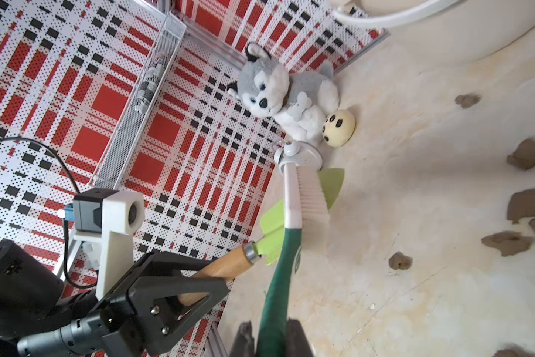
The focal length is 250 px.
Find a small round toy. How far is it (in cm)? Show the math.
Position in the image: (340, 123)
Opposite edges: (327, 116), (349, 138)
Apparent size = √((349 - 327)² + (138 - 116)²) = 31 px
True size ≈ 5.7 cm
Depth = focal length × true size / apparent size = 250 × 5.7 / 31 = 46.0 cm
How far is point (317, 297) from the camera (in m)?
0.397
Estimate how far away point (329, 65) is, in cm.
61.7
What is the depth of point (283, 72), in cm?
50.8
